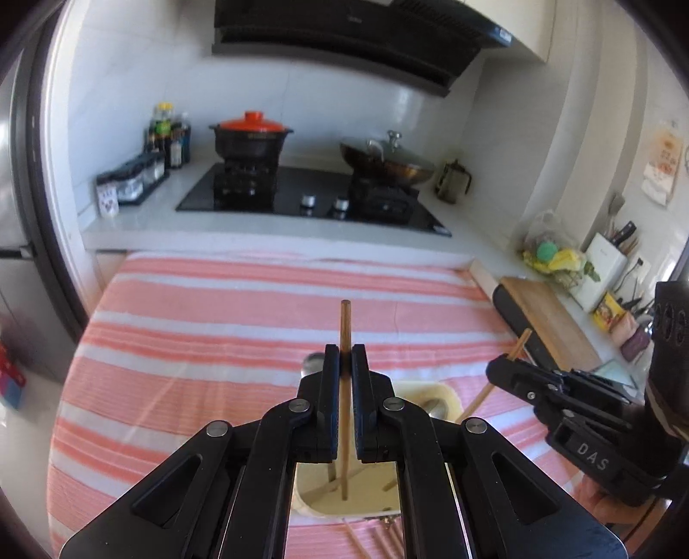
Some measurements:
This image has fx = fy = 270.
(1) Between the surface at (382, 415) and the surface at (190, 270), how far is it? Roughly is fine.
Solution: approx. 49 centimetres
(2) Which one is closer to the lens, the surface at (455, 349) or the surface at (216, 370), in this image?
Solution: the surface at (216, 370)
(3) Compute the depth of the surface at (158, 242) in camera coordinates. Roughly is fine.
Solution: approx. 46 centimetres
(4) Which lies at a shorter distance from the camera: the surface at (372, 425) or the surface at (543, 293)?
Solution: the surface at (372, 425)
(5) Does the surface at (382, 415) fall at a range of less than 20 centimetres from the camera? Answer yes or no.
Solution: yes
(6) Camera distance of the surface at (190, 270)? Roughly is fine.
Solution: approx. 46 centimetres
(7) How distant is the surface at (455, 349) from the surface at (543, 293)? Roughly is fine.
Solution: approx. 37 centimetres
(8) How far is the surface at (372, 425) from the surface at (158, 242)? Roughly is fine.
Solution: approx. 57 centimetres
